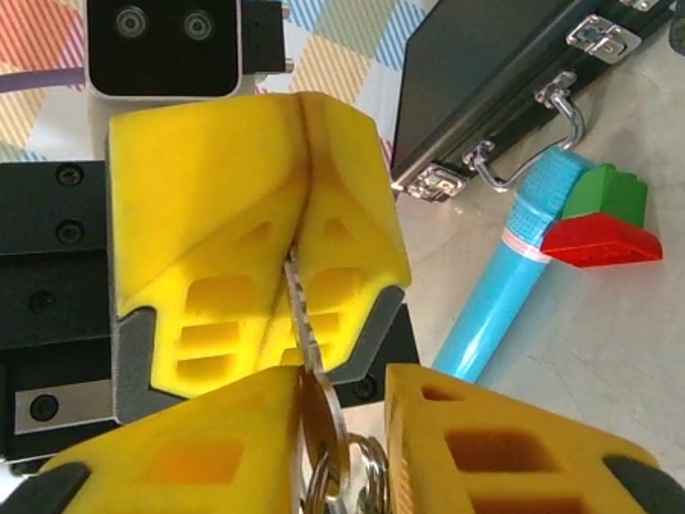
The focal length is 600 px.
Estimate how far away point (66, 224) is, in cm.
14.7
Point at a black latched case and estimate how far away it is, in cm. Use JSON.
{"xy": [537, 2], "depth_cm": 41.7}
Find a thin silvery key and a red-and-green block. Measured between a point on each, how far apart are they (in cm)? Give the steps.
Thin silvery key: pixel (302, 318), depth ≈ 9.1 cm
Red-and-green block: pixel (601, 223), depth ≈ 32.7 cm
Offset in the image plane ≈ 15.2 cm
Depth offset = 32.7 - 9.1 = 23.6 cm
Distance = sqrt(offset in the image plane^2 + depth offset^2) = sqrt(15.2^2 + 23.6^2) = 28.1 cm
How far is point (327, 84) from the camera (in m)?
0.77
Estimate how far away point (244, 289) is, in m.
0.10
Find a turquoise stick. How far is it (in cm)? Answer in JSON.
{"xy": [507, 290], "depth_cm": 40.0}
